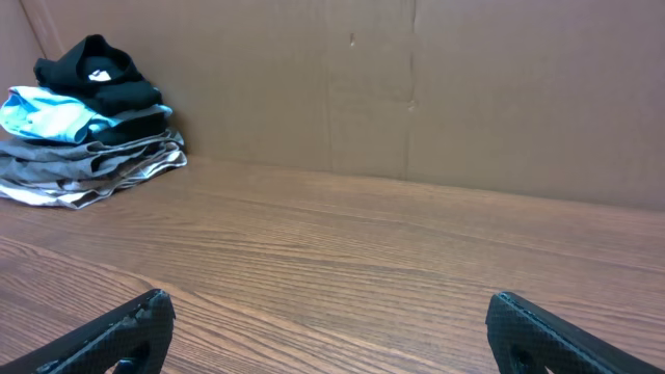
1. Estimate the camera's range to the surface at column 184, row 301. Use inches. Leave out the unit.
14.2
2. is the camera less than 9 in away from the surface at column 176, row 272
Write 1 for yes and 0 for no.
0
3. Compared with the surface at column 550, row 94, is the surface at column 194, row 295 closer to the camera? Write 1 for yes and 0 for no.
1
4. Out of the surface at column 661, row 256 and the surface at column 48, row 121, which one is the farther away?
surface at column 48, row 121
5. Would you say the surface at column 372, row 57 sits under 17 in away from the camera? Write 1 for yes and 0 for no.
0
